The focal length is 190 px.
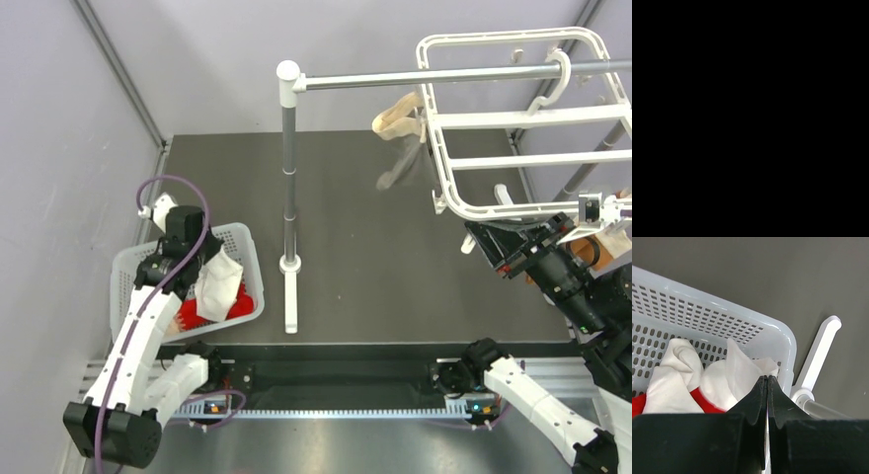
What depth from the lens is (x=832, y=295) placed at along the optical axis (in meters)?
0.415

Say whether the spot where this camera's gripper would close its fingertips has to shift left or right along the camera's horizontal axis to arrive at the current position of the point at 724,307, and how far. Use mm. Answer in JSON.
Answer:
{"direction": "left", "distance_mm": 45}

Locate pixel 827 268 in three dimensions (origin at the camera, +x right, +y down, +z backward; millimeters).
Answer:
(171, -193, -412)

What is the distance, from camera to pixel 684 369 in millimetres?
294

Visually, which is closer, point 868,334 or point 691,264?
point 691,264

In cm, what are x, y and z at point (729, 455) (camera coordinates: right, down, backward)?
(-0.3, 1.6, -3.1)

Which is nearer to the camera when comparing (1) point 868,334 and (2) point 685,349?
(2) point 685,349

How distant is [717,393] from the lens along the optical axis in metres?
0.294

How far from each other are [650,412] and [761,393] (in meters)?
0.222

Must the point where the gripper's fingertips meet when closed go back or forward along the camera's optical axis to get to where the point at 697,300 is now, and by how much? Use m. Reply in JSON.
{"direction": "forward", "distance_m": 0.079}

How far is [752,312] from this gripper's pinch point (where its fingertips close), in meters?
0.121

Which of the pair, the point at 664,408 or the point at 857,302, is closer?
the point at 664,408

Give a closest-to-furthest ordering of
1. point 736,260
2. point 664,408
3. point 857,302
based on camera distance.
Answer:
point 664,408, point 736,260, point 857,302

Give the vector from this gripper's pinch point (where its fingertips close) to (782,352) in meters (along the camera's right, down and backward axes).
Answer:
(0.032, -0.024, -0.117)

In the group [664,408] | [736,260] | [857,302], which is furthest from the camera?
[857,302]

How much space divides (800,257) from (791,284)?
6.5 centimetres

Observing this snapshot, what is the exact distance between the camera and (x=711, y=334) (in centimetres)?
31.4

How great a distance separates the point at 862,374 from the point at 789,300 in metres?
0.249

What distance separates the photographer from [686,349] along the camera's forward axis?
0.301m

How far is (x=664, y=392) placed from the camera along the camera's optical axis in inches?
10.86

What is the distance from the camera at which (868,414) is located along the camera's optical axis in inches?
17.42

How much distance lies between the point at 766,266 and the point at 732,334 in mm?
167

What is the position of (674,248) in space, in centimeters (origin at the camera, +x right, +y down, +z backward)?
(-12.3, -17.6, -32.4)

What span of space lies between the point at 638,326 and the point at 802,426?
0.325 meters

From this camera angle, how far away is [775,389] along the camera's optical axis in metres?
0.111

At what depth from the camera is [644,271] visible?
21.1 cm

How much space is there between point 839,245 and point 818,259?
0.075 meters
